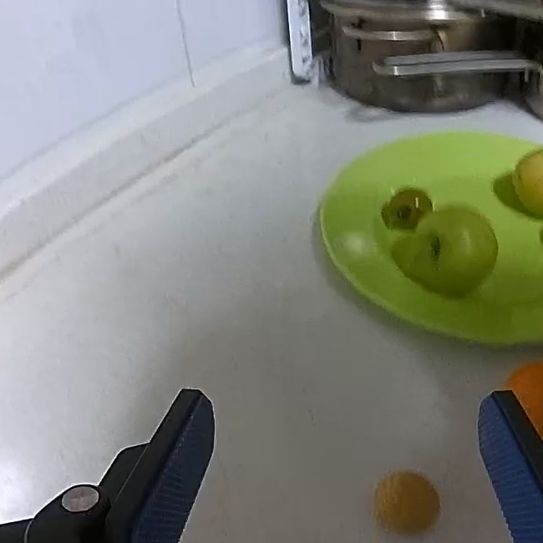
Q1. With the gripper camera view in mind, would the green apple be narrower than 7 cm?
A1. yes

Q2. I need the image direction: is the green apple up or down from the metal rack seen at [486, 2] in this shot?
A2. down

